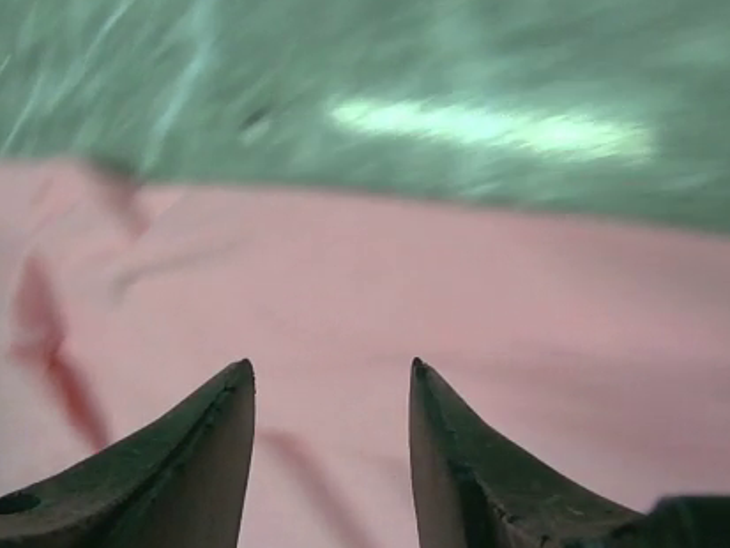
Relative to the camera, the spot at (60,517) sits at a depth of 6.9 cm.
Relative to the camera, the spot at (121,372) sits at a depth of 32.8 cm.
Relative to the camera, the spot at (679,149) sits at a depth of 19.7 cm.
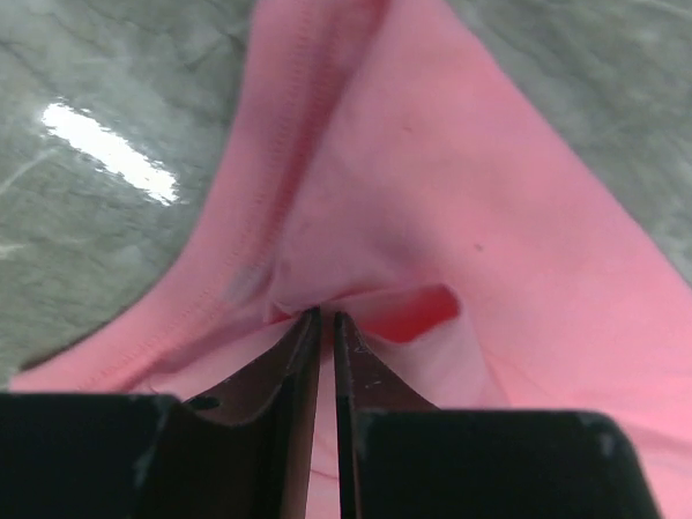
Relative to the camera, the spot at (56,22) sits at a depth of 10.6 cm.
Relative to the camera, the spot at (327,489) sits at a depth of 18.5 cm.
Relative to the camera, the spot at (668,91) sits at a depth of 14.3 cm.
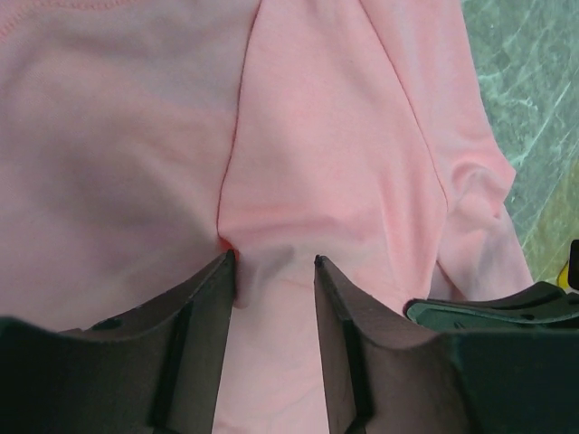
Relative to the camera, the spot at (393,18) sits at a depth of 18.4 cm.
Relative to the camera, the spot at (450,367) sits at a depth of 3.3 cm.
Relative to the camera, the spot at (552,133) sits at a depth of 36.5 cm.
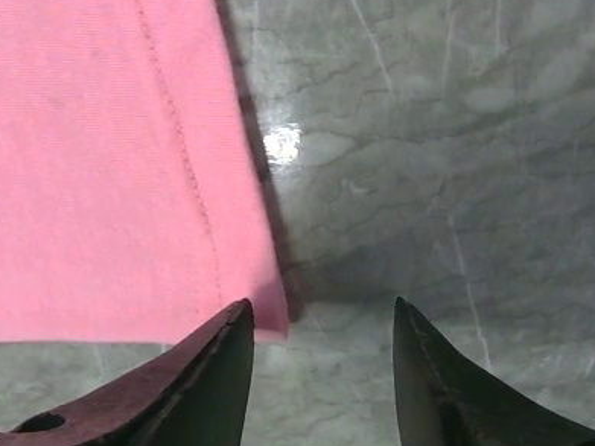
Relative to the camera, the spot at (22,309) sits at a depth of 18.3 cm.
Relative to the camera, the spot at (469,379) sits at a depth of 9.2 cm.
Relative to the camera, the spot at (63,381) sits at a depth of 19.5 cm.
